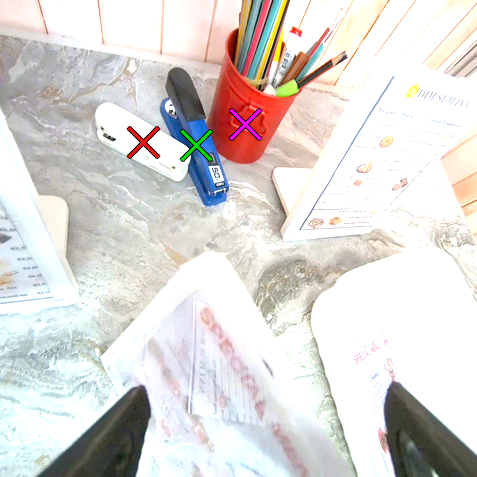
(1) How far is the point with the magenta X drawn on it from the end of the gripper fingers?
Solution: 283 mm
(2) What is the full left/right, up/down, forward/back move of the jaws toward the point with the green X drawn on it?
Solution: left by 79 mm, up by 44 mm, forward by 262 mm
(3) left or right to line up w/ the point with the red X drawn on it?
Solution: left
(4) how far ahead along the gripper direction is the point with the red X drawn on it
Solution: 245 mm
